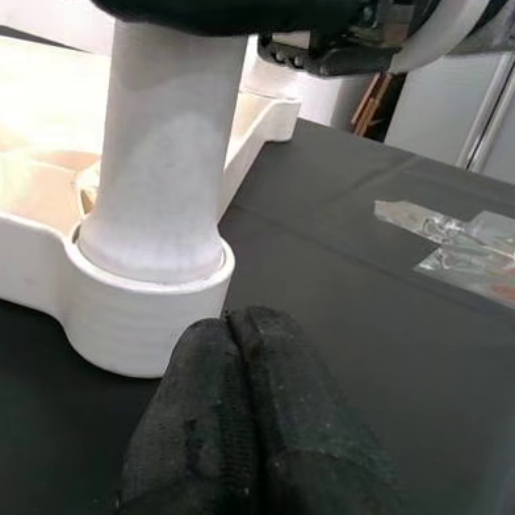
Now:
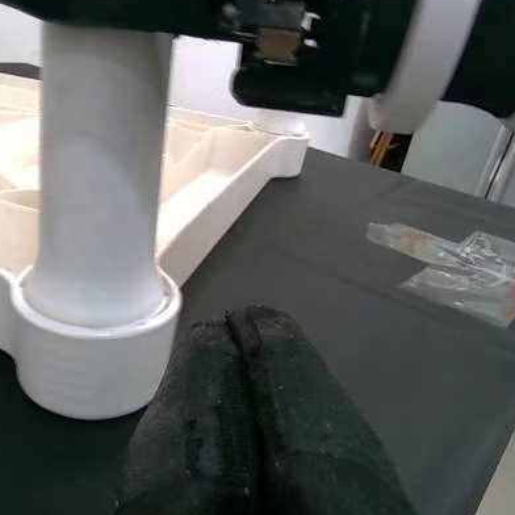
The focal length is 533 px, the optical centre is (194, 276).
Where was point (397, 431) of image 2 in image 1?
[434, 429]
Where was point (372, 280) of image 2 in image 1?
[386, 261]
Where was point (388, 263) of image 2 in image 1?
[399, 243]
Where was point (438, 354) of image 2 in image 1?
[463, 341]
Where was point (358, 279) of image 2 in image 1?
[371, 260]
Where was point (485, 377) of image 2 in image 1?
out of view
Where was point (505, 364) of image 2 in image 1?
out of view
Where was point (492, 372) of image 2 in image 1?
out of view
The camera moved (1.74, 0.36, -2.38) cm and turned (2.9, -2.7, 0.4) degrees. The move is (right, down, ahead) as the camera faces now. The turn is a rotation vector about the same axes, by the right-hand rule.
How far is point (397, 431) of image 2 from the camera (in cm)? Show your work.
Same point in image 1: (434, 429)
Lens distortion: small
With the camera's turn undone = (434, 429) rotated by (-2.9, 2.7, -0.4) degrees = (470, 461)
Parallax in x = 470 - 397 = 73 px
Pixels from centre = 470 - 194 = 276 px
Depth = (focal length * move right - pixels from centre * move ahead) / parallax = (533 * 1.74 - 276 * (-2.38)) / 73 = (927.42 - (-656.88)) / 73 = 1584.3 / 73 = 21.7 cm
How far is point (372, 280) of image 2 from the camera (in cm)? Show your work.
Same point in image 1: (386, 261)
Lens distortion: small
With the camera's turn undone = (386, 261) rotated by (-2.9, 2.7, -0.4) degrees = (415, 287)
Parallax in x = 415 - 372 = 43 px
Pixels from centre = 415 - 194 = 221 px
Depth = (focal length * move right - pixels from centre * move ahead) / parallax = (533 * 1.74 - 221 * (-2.38)) / 43 = (927.42 - (-525.98)) / 43 = 1453.4 / 43 = 33.8 cm
